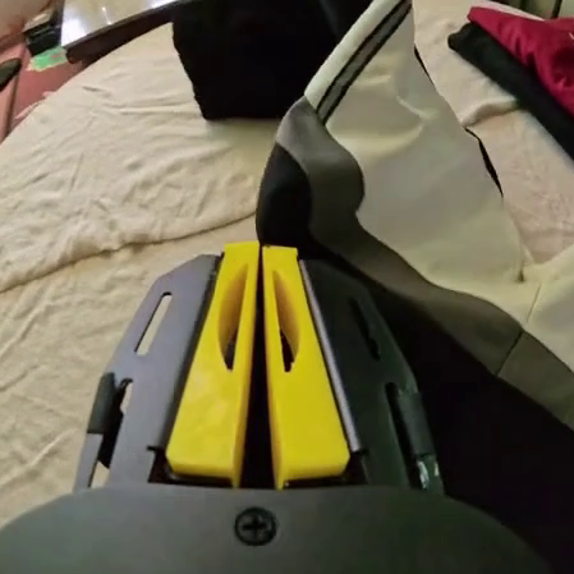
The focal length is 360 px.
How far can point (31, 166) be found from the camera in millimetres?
356

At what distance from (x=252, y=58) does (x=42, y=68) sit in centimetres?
72.6

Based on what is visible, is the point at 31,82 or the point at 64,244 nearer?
the point at 64,244

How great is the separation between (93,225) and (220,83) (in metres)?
0.185

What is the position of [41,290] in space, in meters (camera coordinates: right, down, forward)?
(-0.220, 0.008, 0.277)

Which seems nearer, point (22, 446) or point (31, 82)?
point (22, 446)

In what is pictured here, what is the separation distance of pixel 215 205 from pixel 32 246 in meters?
0.191

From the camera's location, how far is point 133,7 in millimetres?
517

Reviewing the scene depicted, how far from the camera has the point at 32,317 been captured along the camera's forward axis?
26.6 centimetres

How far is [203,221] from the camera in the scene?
297 mm

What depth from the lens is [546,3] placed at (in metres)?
0.717

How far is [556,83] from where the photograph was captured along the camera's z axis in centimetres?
27.6

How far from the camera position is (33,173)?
13.77 inches

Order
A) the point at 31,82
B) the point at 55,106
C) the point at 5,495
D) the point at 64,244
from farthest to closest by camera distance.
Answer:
the point at 31,82 → the point at 55,106 → the point at 64,244 → the point at 5,495

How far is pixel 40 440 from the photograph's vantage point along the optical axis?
220 mm

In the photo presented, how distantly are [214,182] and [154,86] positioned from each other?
216 mm

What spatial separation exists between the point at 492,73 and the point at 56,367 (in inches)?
21.79

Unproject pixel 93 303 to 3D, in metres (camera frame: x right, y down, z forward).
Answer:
(-0.158, 0.016, 0.269)

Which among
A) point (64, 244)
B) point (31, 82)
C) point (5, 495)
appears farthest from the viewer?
point (31, 82)

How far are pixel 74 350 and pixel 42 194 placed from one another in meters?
0.199

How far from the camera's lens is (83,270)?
284 mm

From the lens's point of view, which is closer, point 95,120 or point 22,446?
point 22,446

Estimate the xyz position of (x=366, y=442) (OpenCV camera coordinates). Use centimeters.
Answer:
(1.6, 3.1, 6.9)
